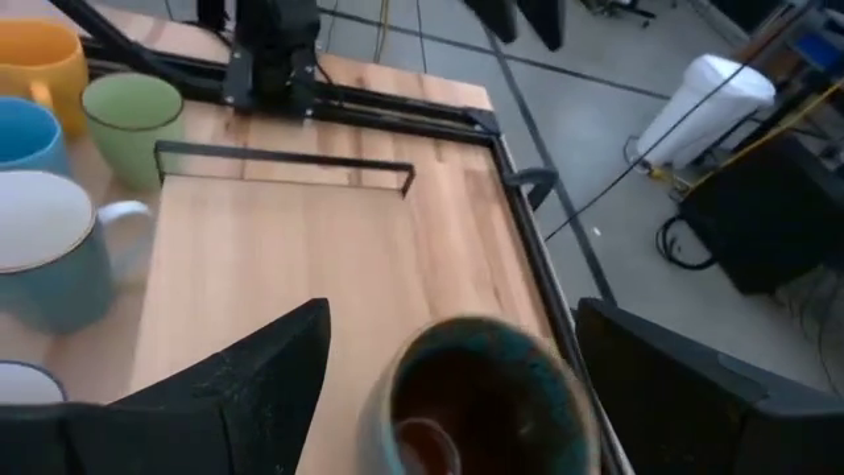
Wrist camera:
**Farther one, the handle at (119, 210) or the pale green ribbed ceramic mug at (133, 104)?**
The pale green ribbed ceramic mug, I'd say.

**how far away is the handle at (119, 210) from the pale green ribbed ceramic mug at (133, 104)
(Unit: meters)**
Estimated: 0.159 meters.

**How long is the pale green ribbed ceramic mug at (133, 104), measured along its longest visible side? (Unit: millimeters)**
About 118 millimeters.

